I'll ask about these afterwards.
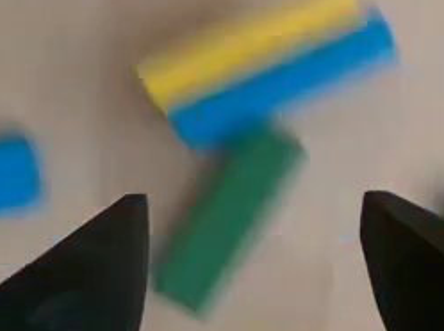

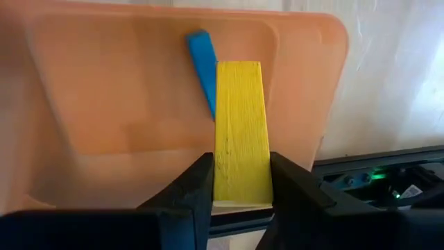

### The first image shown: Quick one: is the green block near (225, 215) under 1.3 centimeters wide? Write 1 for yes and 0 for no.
0

